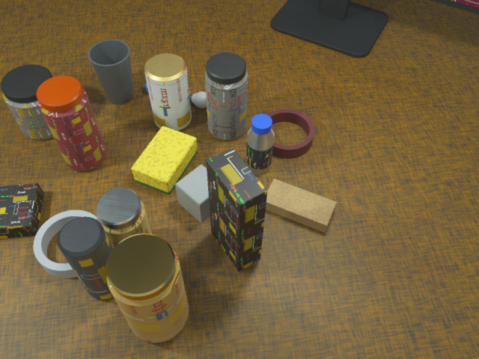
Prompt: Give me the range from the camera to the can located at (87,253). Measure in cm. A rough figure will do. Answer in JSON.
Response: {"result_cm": 51}

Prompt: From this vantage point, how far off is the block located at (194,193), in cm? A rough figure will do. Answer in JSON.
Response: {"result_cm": 66}

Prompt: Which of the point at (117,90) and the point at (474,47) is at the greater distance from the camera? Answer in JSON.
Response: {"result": "point at (474,47)"}

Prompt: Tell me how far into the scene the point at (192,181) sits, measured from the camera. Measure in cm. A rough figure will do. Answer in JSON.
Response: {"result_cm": 67}

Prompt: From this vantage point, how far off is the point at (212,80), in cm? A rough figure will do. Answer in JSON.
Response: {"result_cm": 69}

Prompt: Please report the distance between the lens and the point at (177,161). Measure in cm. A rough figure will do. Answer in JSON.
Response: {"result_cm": 71}

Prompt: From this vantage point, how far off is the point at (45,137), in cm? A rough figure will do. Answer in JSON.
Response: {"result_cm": 77}

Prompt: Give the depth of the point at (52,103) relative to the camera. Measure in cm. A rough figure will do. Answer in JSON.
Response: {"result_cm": 62}

